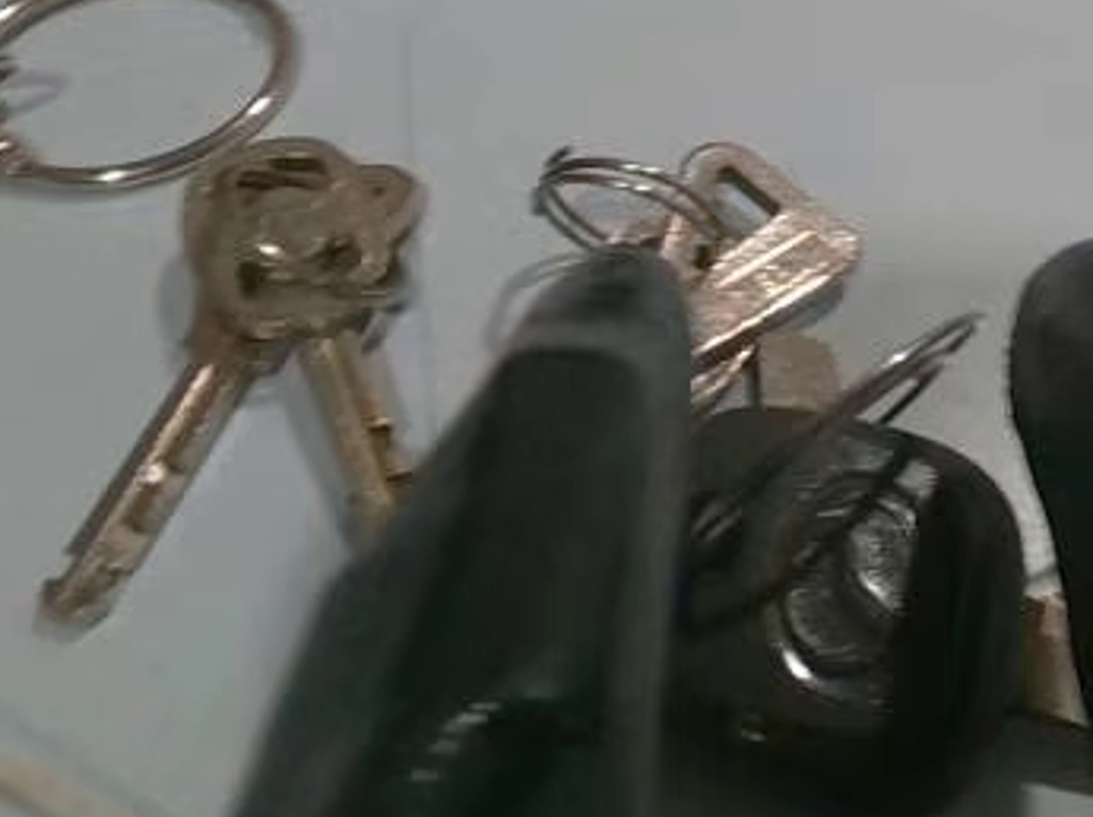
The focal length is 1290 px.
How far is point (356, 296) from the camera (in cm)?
14.1
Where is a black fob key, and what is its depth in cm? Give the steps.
Location: (850, 593)
Edge pixels: (829, 802), (869, 421)
Apparent span = √((869 - 829)² + (802 - 421)²) = 383 px
Real span ≈ 3.1 cm
Depth = focal length · real span / apparent span = 1290 · 3.1 / 383 = 10.4 cm
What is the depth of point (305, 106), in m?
0.172
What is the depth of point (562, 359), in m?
0.077
